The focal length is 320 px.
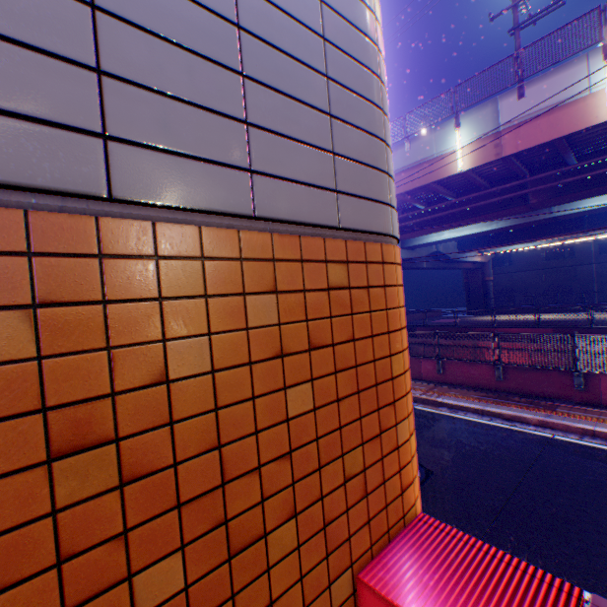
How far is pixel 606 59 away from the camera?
10634 millimetres

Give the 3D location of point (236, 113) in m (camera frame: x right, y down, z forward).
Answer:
(-0.38, -1.07, 1.79)

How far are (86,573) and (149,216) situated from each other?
4.91 ft

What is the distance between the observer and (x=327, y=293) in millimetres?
2195

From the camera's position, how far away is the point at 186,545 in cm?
149

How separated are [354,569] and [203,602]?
1.18m

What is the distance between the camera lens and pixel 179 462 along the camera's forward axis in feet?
4.90

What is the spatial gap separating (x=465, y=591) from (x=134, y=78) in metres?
3.47

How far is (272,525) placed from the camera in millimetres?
1808

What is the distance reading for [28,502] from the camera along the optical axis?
1143 mm

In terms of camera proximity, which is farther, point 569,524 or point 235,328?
point 569,524

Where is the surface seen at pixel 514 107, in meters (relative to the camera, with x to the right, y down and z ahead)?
(8.54, -7.89, 12.70)

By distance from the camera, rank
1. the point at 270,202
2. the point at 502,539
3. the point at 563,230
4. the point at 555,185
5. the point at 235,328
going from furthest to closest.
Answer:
the point at 563,230
the point at 555,185
the point at 502,539
the point at 270,202
the point at 235,328

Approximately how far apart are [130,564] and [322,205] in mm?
2172

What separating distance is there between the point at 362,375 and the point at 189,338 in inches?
53.7

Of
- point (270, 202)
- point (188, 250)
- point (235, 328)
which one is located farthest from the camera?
point (270, 202)

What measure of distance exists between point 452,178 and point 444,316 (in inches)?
1241

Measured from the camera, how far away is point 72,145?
1284 mm

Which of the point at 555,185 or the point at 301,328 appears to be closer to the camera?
the point at 301,328

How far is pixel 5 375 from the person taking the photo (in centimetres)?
112

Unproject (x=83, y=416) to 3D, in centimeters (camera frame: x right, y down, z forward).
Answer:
(-88, 45, 126)

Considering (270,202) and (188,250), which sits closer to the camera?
(188,250)

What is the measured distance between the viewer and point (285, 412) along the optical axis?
1907 mm
